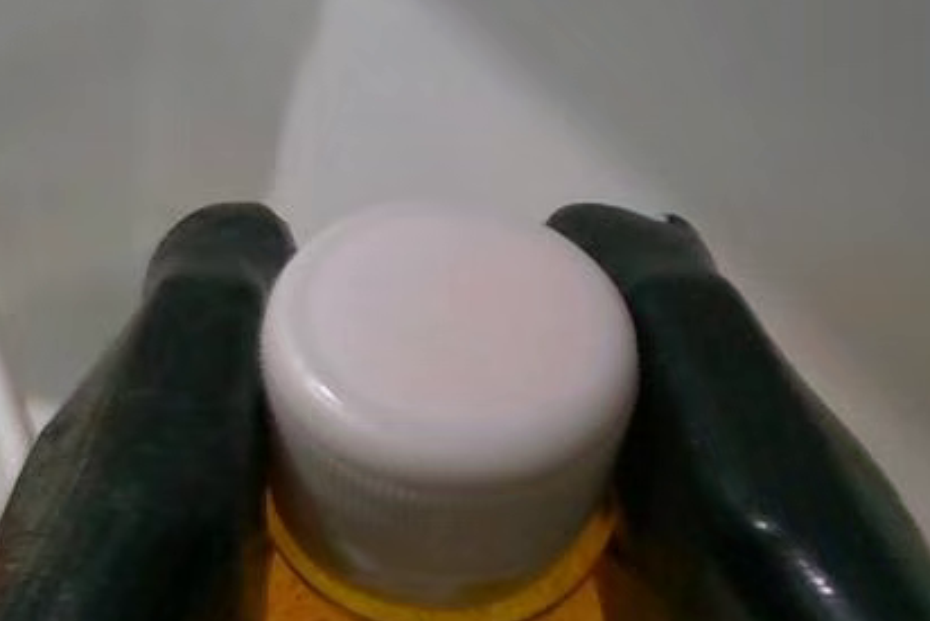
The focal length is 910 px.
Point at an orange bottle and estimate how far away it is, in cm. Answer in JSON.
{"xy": [450, 364], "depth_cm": 6.3}
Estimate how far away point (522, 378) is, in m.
0.062
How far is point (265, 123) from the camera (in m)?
0.246
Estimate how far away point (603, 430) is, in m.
0.062
